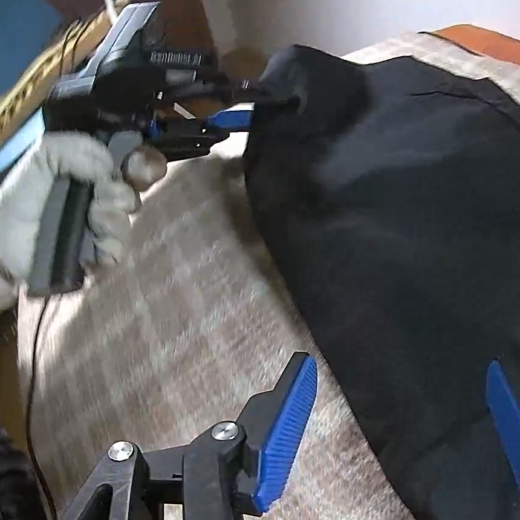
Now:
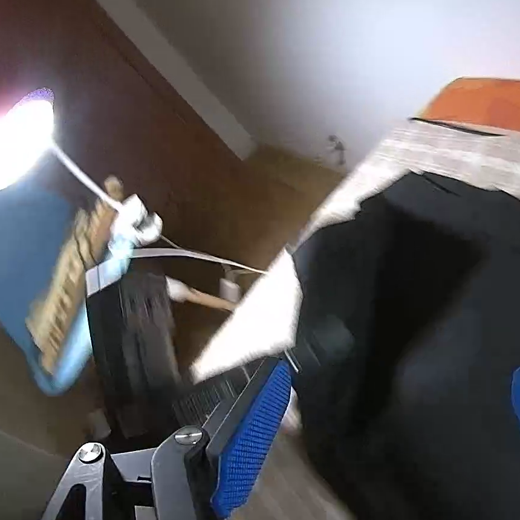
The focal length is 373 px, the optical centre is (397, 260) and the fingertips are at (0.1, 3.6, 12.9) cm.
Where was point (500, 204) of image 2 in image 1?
[487, 85]
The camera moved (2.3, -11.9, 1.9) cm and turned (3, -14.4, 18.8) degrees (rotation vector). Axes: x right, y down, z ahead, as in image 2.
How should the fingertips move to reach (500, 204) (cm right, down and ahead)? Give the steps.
Match in image 1: (487, 85)
Lens distortion: too large to triangulate
Depth by eye ≈ 24.3 cm
Right of the camera ≈ 6.9 cm
Down from the camera ≈ -3.7 cm
From the fingertips = (right, down, depth) - fingertips = (6.9, -3.7, 24.3) - (0.1, 3.6, 12.9) = (6.8, -7.3, 11.4) cm
Between the fingers? no
